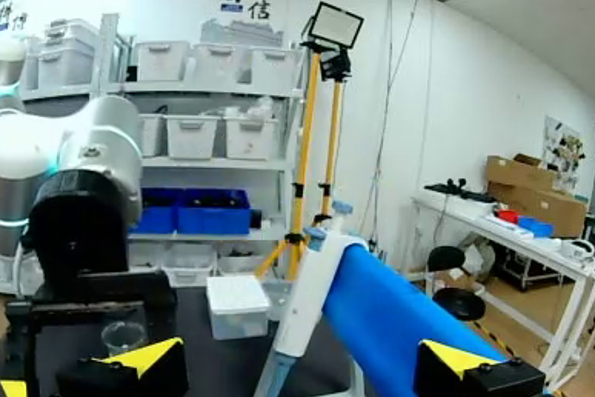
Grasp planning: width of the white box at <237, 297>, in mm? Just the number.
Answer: 104
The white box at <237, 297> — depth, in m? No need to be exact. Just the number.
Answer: 0.57
